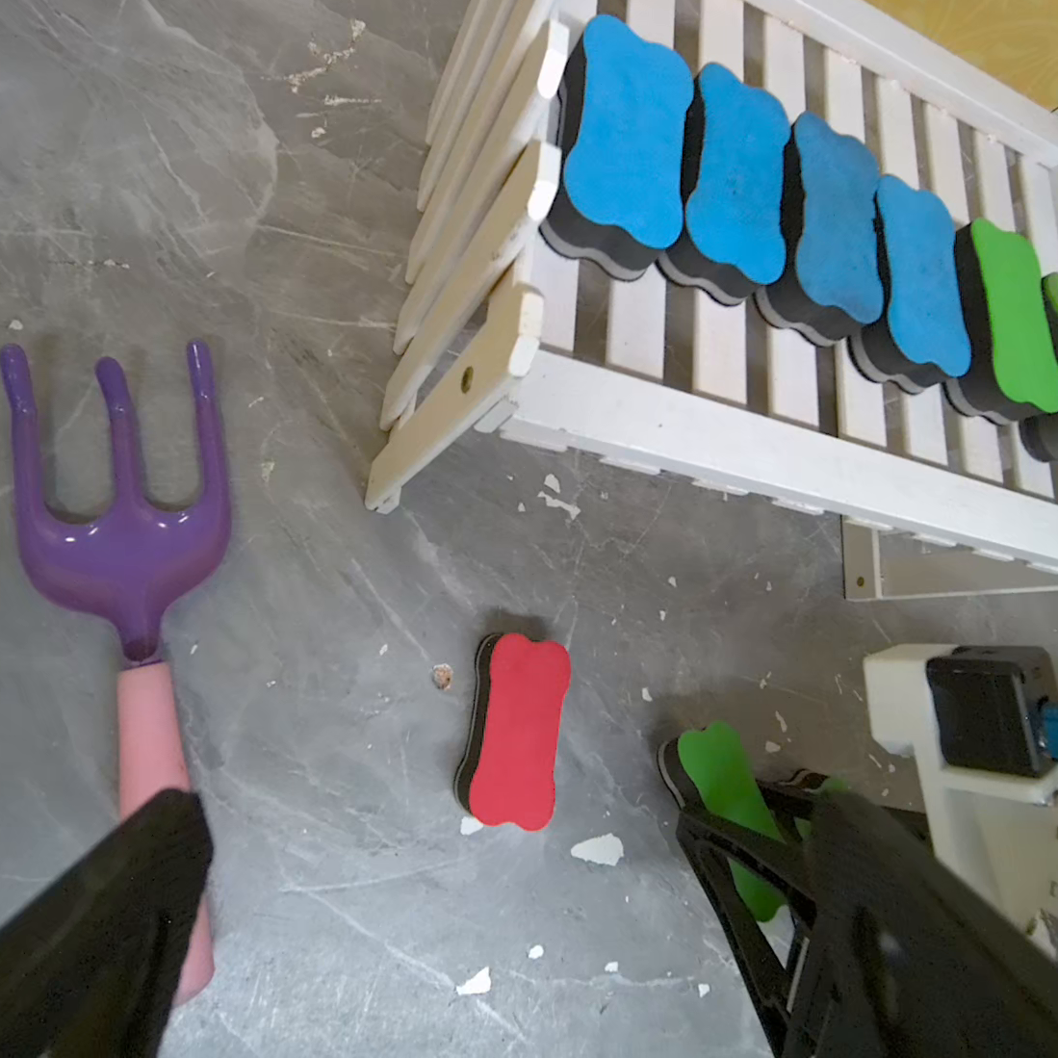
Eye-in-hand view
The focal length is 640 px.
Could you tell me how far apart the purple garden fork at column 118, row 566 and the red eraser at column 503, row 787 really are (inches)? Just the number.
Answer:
6.7
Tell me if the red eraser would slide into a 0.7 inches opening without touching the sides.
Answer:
No.
